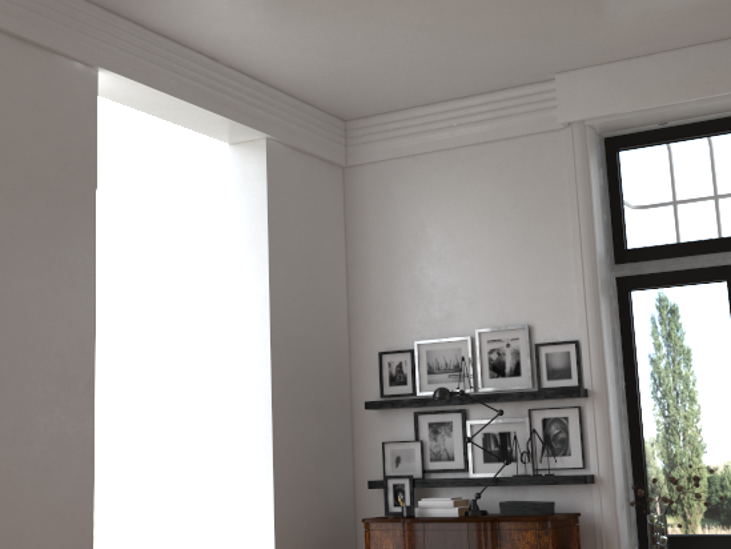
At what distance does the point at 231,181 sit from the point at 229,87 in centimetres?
74

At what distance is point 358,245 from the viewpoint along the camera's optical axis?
27.6 ft

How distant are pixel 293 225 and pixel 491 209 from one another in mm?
1338

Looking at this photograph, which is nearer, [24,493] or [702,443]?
[24,493]

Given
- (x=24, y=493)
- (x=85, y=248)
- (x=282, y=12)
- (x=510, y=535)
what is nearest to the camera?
(x=24, y=493)

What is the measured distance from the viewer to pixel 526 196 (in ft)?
25.8

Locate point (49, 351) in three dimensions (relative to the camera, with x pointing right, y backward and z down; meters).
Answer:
(-1.54, -5.74, 0.37)

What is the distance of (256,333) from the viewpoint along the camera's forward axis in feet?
24.7

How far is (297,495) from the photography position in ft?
24.8

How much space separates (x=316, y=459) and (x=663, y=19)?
11.6ft

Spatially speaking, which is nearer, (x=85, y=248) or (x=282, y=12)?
(x=85, y=248)

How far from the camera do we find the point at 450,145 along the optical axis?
8.13m

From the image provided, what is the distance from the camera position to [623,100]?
293 inches

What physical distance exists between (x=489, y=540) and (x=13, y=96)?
3658mm

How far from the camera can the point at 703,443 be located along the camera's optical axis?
7.40 m

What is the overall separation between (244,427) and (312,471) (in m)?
0.59

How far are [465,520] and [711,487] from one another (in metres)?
1.57

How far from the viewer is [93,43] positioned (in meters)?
6.18

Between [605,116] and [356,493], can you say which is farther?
[356,493]

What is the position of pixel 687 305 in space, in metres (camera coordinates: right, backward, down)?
(2.03, -7.54, 0.19)

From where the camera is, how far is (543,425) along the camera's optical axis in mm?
7580

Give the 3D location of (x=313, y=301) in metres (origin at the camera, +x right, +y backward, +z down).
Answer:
(-0.35, -8.00, 0.18)

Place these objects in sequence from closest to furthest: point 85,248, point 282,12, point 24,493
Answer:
point 24,493 < point 85,248 < point 282,12
